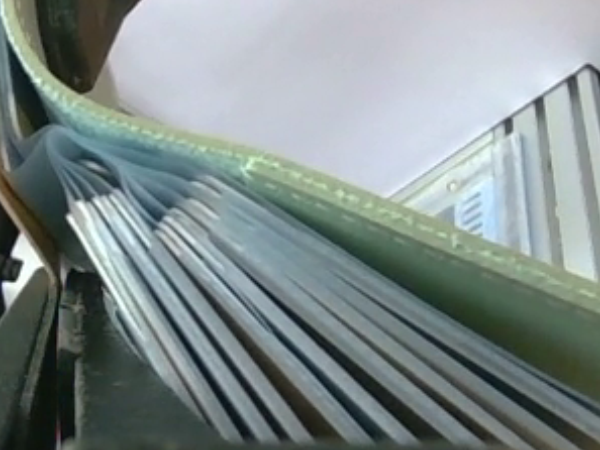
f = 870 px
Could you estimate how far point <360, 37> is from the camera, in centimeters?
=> 71.4
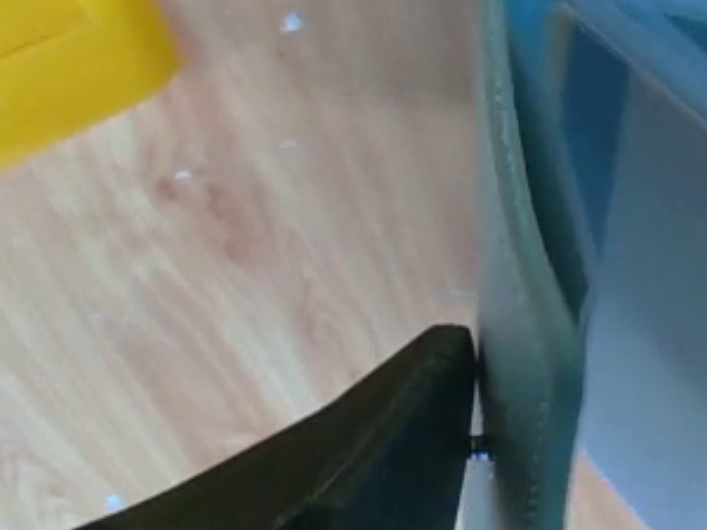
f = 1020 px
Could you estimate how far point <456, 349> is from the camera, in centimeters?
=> 14.6
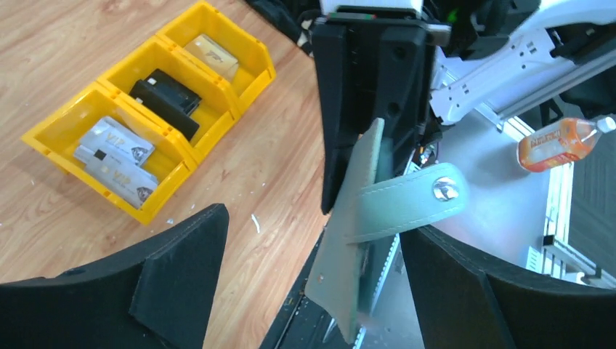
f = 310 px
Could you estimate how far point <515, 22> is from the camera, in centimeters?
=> 26.0
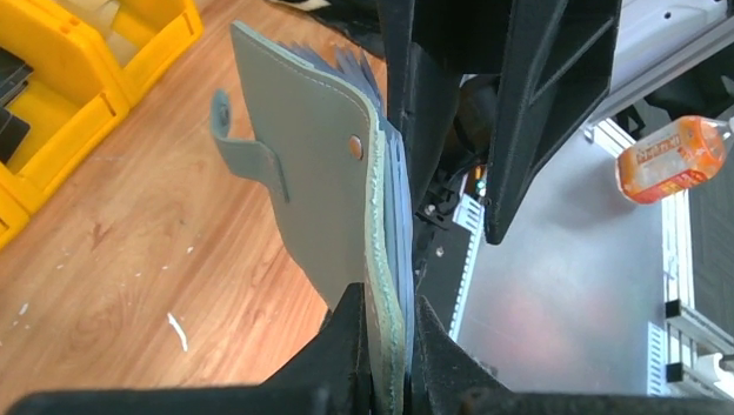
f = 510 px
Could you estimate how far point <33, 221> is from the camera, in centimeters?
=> 40.0
